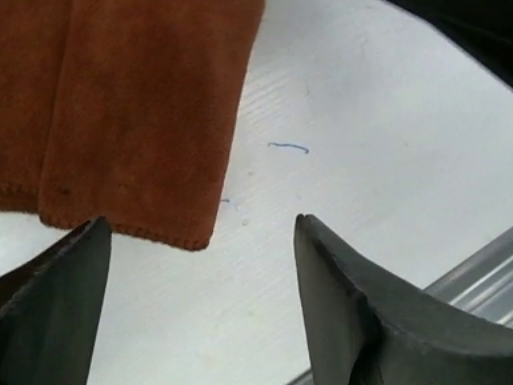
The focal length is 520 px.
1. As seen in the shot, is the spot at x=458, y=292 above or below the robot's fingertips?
below
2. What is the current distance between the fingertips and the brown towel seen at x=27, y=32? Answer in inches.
4.7
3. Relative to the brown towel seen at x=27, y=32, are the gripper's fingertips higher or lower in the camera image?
lower
